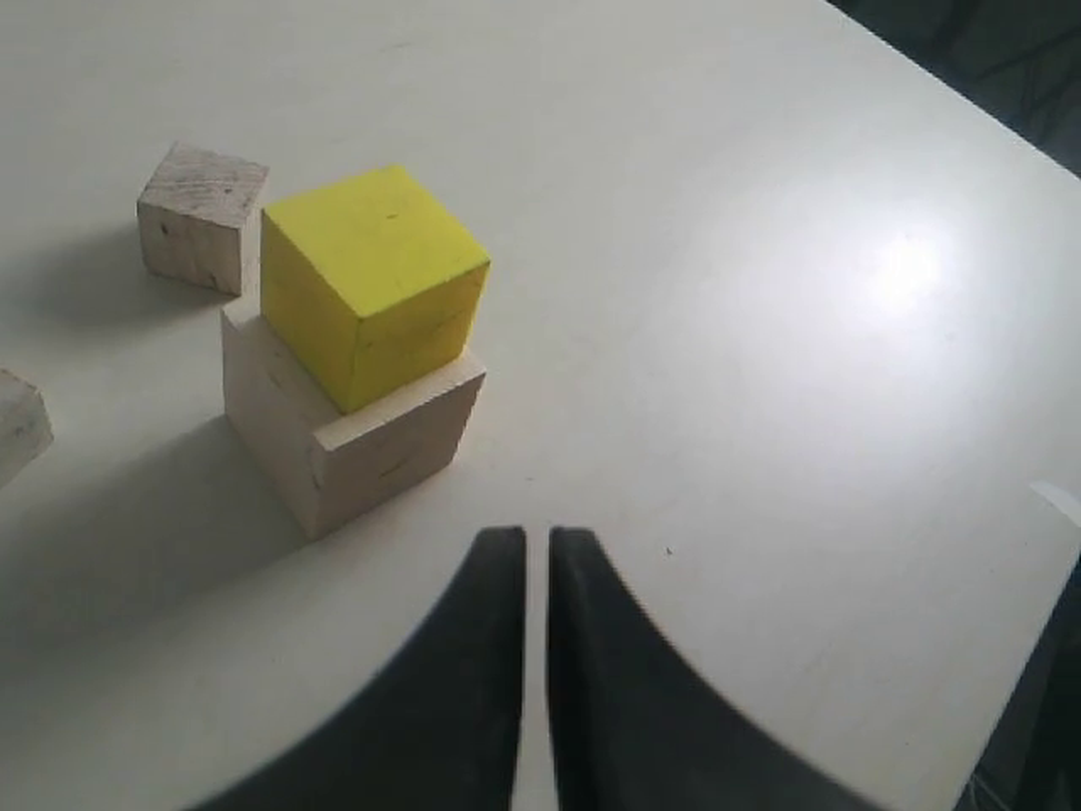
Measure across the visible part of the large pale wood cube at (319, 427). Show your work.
Actual span ≈ 10.7 cm
Edges: (225, 411), (455, 451)
Apparent span = √((455 - 225)² + (451 - 411)²) = 233 px
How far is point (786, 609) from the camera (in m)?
0.419
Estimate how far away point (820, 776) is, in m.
0.063
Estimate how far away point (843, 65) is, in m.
0.795
